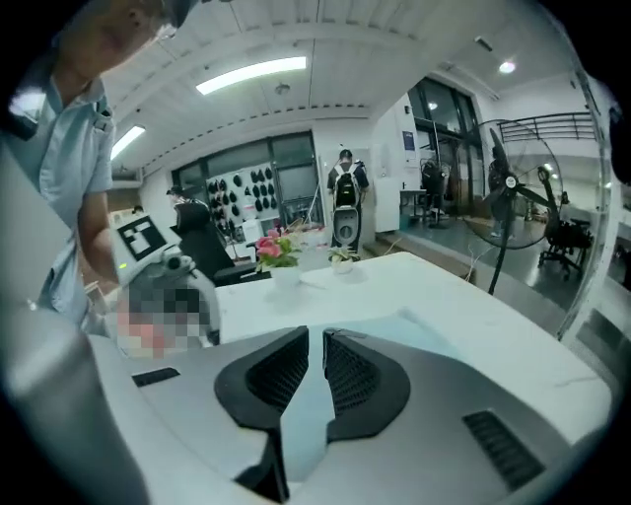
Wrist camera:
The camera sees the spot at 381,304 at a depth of 28.5 centimeters.
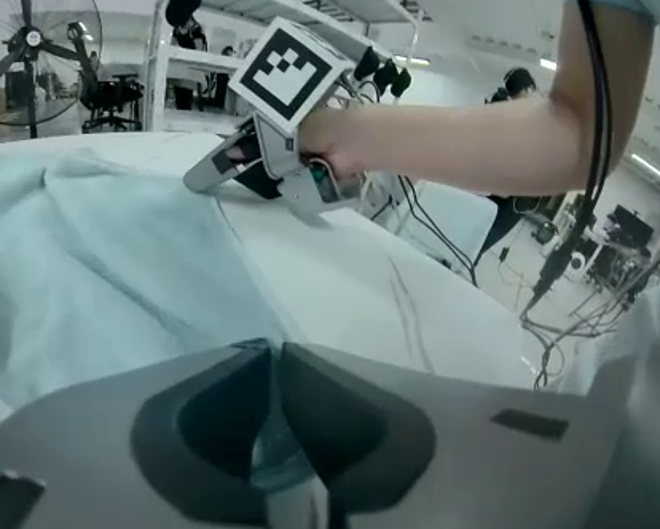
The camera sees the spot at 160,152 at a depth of 30.3 centimeters.
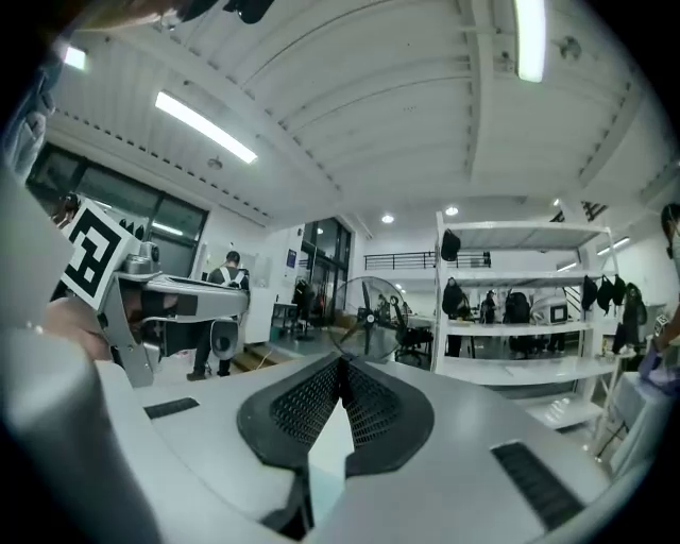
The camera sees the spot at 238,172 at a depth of 193.0 centimeters.
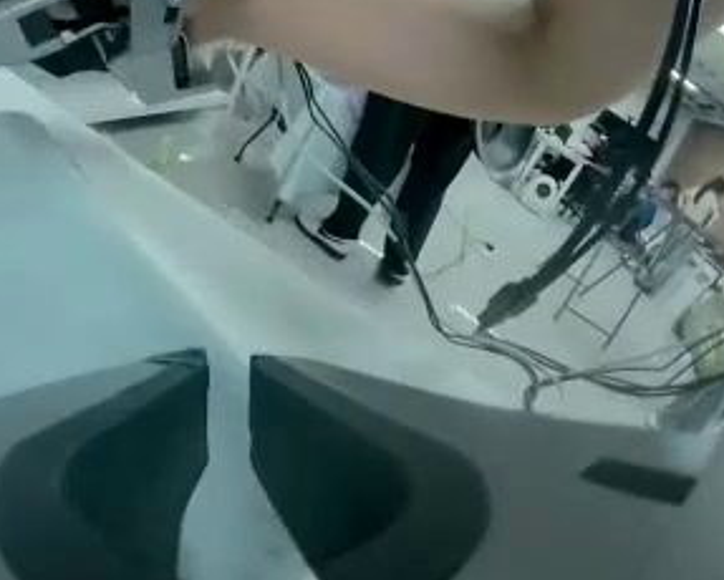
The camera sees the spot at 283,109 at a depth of 146.2 centimeters.
